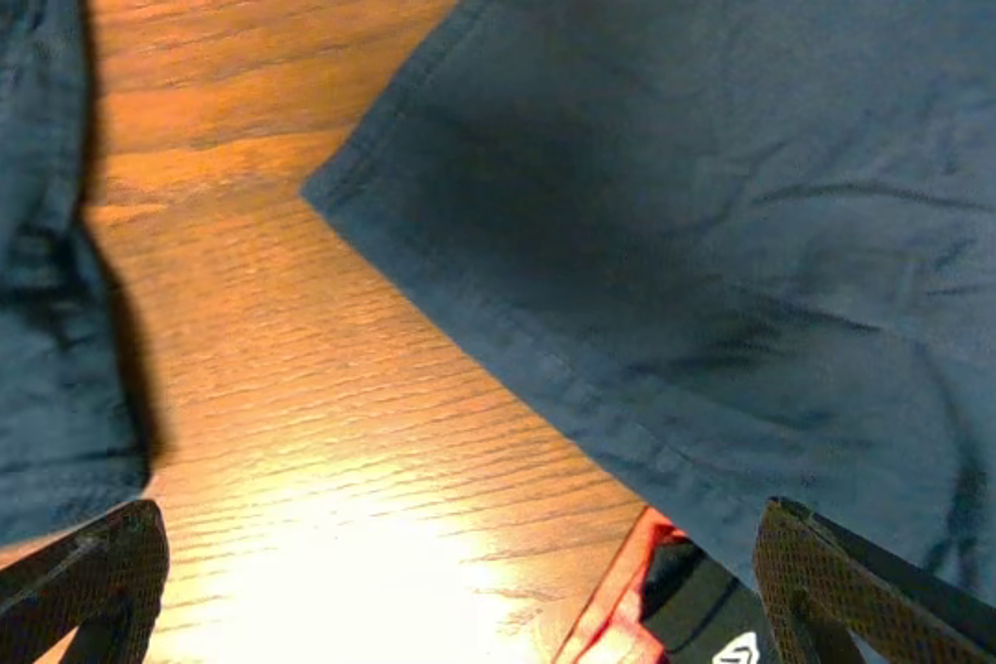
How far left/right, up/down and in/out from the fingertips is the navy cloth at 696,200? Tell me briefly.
9.1 centimeters right, 2.1 centimeters up and 15.7 centimeters forward from the fingertips.
